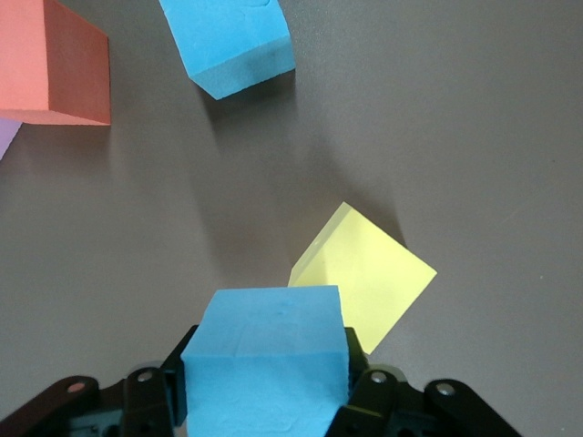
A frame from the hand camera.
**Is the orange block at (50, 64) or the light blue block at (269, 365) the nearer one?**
the light blue block

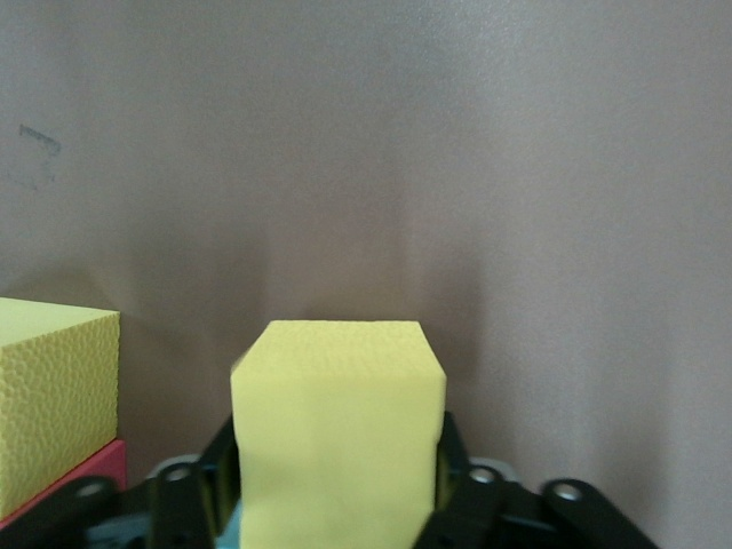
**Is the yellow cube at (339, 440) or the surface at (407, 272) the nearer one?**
the yellow cube at (339, 440)

